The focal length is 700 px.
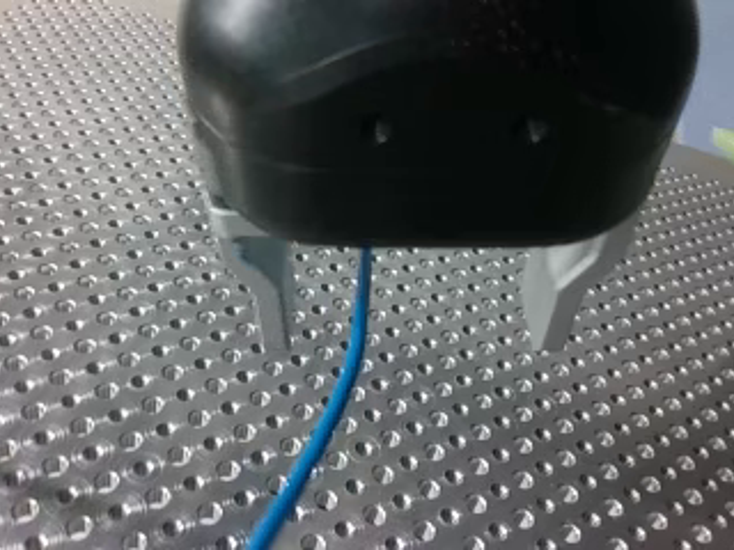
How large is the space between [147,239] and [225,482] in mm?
161

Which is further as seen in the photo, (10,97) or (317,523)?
(10,97)

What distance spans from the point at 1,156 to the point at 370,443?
0.278 meters

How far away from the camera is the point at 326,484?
28.0cm

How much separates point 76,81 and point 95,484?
341mm

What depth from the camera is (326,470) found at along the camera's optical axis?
11.23 inches

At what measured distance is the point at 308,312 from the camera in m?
0.361

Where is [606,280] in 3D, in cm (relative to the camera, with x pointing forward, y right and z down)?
(44.4, 15.1, 0.4)

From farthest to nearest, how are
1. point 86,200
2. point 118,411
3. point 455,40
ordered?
point 86,200 > point 118,411 > point 455,40

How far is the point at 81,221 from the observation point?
37.8 centimetres

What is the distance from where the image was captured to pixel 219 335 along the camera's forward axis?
0.336 metres

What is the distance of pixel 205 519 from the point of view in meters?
0.257

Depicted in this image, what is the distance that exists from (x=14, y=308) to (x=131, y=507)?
0.120 m

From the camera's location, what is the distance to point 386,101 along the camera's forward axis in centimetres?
7.7

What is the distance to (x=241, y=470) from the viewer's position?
277mm

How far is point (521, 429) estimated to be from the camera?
327 mm

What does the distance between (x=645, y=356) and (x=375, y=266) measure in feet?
0.523

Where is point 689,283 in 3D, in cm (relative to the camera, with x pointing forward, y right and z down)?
(46.6, 21.3, 0.5)

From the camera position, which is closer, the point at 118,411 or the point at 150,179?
the point at 118,411

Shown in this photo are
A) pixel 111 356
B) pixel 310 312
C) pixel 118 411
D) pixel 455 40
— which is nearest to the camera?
pixel 455 40

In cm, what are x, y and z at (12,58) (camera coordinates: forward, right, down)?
(50.9, -25.7, -15.7)

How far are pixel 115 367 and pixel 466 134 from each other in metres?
0.260

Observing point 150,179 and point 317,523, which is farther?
point 150,179
